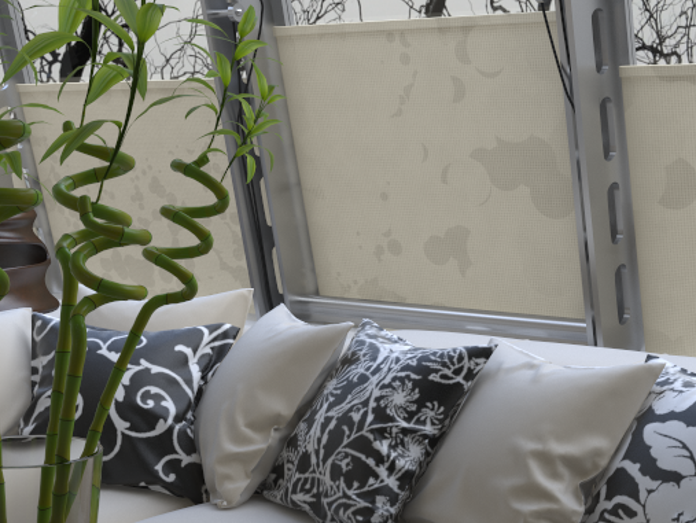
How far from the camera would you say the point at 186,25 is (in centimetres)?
519

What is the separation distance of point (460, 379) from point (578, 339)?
1524 millimetres

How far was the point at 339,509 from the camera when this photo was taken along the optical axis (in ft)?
9.41

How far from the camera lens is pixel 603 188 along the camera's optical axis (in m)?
4.03

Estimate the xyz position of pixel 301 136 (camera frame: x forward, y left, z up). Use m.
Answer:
(4.92, 0.18, 0.50)

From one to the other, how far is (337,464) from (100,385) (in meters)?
0.76

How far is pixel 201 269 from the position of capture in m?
5.52

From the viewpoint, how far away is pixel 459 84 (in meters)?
4.39

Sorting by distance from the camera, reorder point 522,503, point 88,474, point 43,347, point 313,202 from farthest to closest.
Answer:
point 313,202
point 43,347
point 522,503
point 88,474

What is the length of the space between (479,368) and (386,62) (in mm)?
1923

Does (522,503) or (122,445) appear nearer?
(522,503)

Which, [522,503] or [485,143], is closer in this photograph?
[522,503]

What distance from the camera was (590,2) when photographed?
3876 millimetres

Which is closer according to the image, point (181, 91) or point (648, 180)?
point (648, 180)

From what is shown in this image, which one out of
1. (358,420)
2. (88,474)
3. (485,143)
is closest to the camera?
(88,474)

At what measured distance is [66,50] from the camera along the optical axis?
18.6ft

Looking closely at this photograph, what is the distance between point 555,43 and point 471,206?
2.40 feet

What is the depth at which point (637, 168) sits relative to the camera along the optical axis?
13.4ft

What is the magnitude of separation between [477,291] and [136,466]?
1791 millimetres

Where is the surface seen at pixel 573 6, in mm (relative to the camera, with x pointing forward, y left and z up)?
(3779, -709, 806)

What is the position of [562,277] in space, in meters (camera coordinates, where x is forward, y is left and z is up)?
(4.40, -0.78, -0.06)

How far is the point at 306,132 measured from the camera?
16.1 feet

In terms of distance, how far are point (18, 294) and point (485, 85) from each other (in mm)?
1995
